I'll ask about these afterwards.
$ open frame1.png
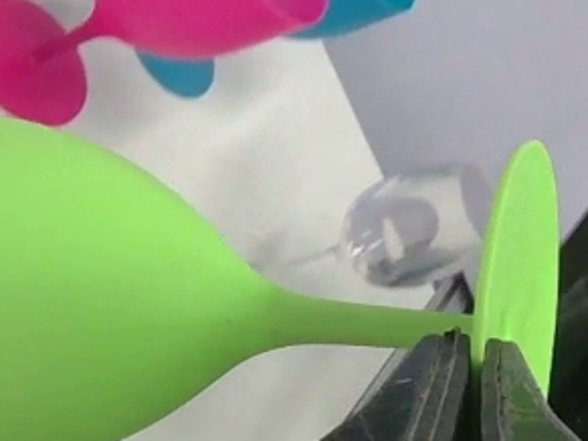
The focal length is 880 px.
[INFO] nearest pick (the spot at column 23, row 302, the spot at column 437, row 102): The spot at column 23, row 302
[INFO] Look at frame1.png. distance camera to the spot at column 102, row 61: 56.3 cm
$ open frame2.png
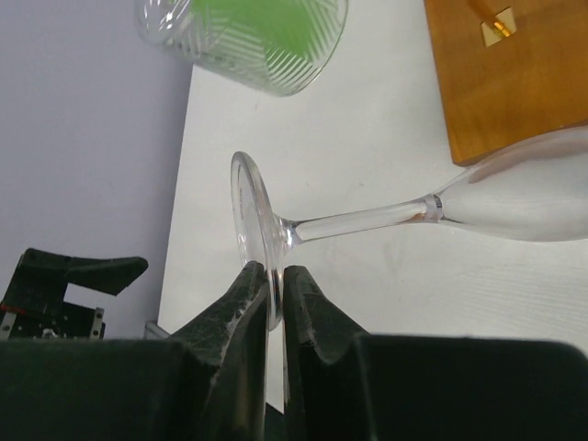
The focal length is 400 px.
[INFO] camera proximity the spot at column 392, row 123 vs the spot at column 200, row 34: The spot at column 200, row 34
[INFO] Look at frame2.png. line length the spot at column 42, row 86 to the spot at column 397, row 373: 87.3 cm
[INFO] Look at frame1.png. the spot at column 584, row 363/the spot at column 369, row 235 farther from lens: The spot at column 369, row 235
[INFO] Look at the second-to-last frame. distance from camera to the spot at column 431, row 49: 80.9 cm
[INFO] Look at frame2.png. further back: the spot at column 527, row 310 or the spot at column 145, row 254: The spot at column 145, row 254
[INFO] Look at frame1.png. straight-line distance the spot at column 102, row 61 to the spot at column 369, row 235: 18.8 cm
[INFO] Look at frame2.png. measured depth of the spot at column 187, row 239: 78.5 cm
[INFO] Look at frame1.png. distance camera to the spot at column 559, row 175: 81.2 cm
